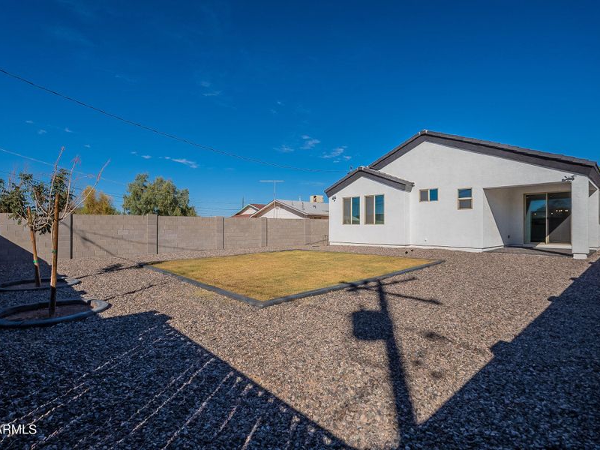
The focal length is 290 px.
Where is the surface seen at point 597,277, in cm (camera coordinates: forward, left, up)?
(693, -713, -127)

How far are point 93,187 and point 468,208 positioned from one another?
12.9 meters

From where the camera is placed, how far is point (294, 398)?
7.83 ft

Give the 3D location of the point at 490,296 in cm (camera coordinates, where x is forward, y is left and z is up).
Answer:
(552, -364, -137)

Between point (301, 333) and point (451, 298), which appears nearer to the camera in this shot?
point (301, 333)

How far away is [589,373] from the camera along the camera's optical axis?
8.95ft

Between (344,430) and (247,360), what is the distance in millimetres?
1353

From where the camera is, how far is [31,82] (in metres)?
11.2

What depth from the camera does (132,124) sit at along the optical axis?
1571cm

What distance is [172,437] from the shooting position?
6.31 feet

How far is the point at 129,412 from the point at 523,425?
287 cm

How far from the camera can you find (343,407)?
227 centimetres

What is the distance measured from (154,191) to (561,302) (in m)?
40.1

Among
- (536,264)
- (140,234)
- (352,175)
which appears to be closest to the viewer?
(536,264)

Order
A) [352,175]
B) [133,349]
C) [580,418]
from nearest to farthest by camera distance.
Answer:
1. [580,418]
2. [133,349]
3. [352,175]

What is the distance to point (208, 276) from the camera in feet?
25.2

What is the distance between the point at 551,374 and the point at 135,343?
4422 millimetres

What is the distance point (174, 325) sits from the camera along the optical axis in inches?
161

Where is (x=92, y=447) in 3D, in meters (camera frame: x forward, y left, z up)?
(1.82, 1.32, -1.41)

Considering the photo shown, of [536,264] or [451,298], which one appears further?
[536,264]

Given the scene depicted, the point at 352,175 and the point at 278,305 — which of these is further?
the point at 352,175

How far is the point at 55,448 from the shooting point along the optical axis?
1825 millimetres

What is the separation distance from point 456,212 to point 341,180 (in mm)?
6056
